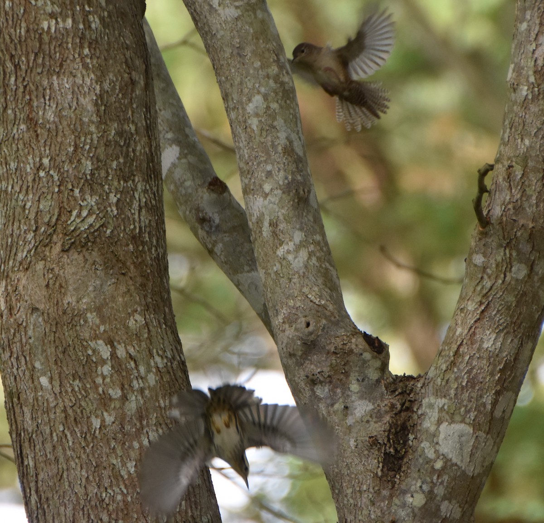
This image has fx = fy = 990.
What depth would a depth sensor at the camera report for the blurred bird at column 216, row 438? Tell me briefly. 85.4 cm, roughly.
Measure how far the blurred bird at column 216, row 438 and the bare twig at column 419, row 270 are from each other. Tell me briefly. Around 46.7 cm.
Estimate how far from the lens the bare twig at column 419, row 270 is. Tell me briefly. About 123.4 cm.
